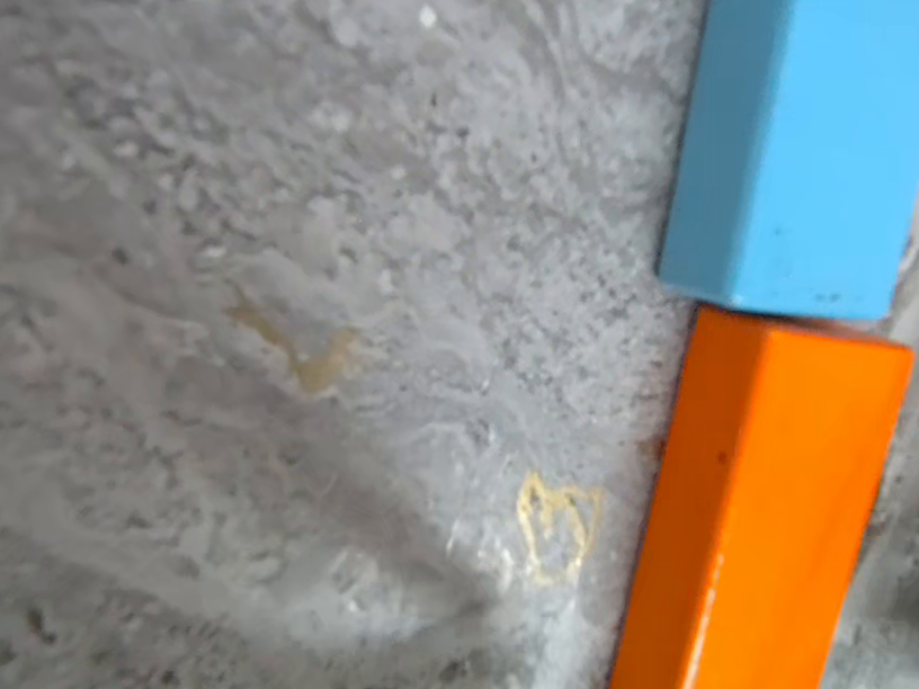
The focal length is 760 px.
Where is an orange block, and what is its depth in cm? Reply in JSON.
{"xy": [792, 391], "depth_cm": 9.4}
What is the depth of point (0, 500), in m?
0.072
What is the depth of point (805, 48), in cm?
8.2
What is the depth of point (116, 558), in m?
0.078
